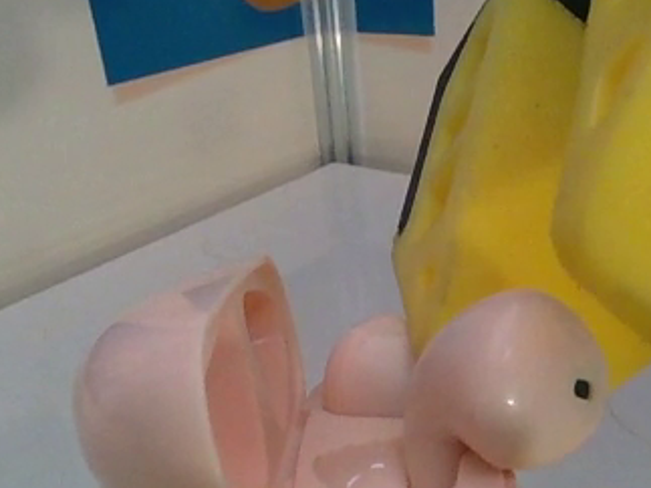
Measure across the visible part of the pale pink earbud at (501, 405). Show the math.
Physical size ≈ 1.4 cm
Endpoints: (471, 308), (521, 468)
Apparent size = √((521 − 471)² + (468 − 308)²) = 168 px
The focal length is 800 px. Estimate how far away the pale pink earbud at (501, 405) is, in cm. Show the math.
Depth = focal length × physical size / apparent size = 800 × 1.4 / 168 = 6.7 cm
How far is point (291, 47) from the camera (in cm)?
81.8
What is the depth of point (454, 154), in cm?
10.5
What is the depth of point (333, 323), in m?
0.535
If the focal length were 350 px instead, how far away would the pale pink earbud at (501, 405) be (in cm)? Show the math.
Depth = focal length × physical size / apparent size = 350 × 1.4 / 168 = 2.9 cm
